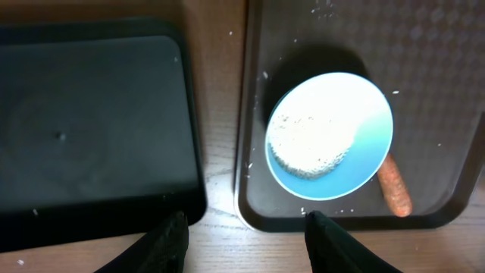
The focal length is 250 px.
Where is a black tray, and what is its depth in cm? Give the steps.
Pixel: (101, 166)
Edges: (91, 22), (103, 236)
Size in pixels = √((103 - 91)² + (236 - 22)²) = 214 px
True size ≈ 21.2 cm
Depth = focal length × true size / size in pixels = 250 × 21.2 / 214 = 24.8 cm
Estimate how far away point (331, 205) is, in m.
0.30
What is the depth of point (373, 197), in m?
0.30
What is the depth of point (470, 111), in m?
0.28
